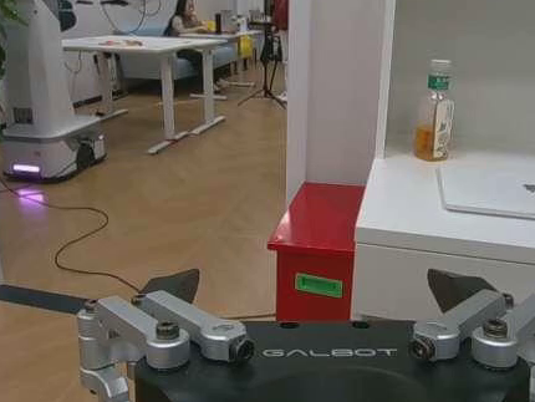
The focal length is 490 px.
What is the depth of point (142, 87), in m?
5.753
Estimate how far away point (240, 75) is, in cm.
649.6
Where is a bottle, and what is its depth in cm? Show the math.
Location: (434, 121)
Edges: (429, 161), (442, 59)
Size in the image = sqrt((442 - 429)**2 + (161 - 59)**2) = 103 px
Real size ~ 20.2 cm
Depth = focal length * real size / size in the image = 490 * 20.2 / 103 = 96.1 cm
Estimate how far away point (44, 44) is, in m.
2.705
